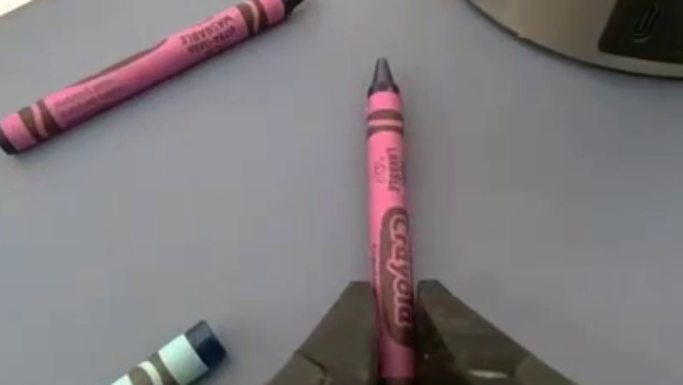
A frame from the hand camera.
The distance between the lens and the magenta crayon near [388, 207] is 11.4 centimeters.
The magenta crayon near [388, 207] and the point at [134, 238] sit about 5.7 centimeters from each other.
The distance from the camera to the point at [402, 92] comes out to 14.0 centimeters.
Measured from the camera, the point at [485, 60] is 14.4 centimeters away.
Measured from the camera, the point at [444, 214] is 12.1 centimeters away.
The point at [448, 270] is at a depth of 11.4 centimeters.
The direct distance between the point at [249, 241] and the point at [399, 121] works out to 4.3 centimeters.
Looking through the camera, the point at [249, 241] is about 12.0 centimeters away.
